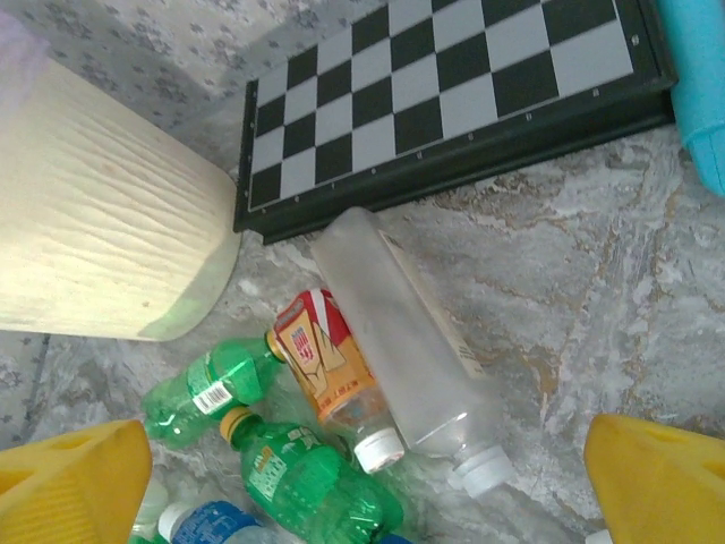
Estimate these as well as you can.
**If you want to line up with the container located at (444, 401), is it a left or a right move?
A. left B. right**
B. right

**What about the green bottle located at (329, 503), within 0.3 m of the jaw tips?
A. No B. Yes**
B. Yes

**How far should the end effector advance along its axis to be level with the container located at (444, 401)?
A. 0.125 m B. 0.085 m**
A. 0.125 m

